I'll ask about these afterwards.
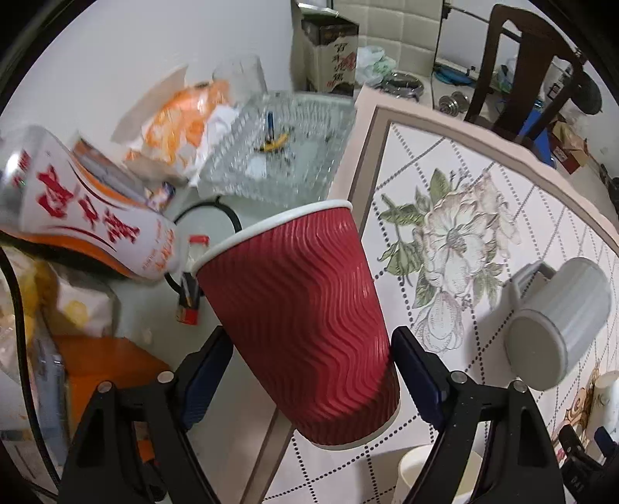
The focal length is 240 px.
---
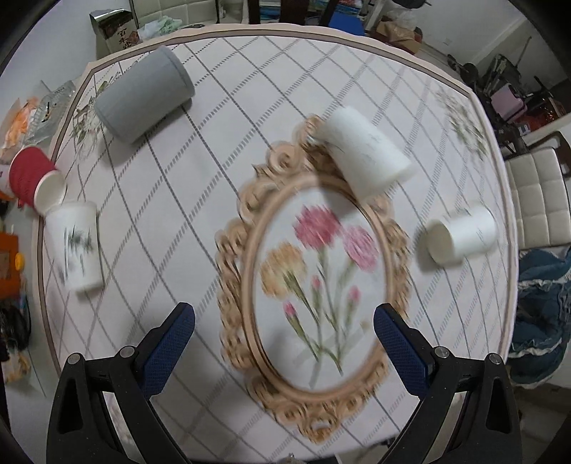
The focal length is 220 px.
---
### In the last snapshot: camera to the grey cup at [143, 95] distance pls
149 millimetres

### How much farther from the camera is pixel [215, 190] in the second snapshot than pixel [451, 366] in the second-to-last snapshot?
44 millimetres

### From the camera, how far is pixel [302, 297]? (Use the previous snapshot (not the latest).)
78 millimetres

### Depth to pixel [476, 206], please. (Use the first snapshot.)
197 millimetres

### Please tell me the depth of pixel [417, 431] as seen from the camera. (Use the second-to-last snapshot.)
157 millimetres

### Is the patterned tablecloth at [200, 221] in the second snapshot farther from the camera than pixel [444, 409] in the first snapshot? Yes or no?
yes

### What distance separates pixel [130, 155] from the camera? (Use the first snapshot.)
181 millimetres

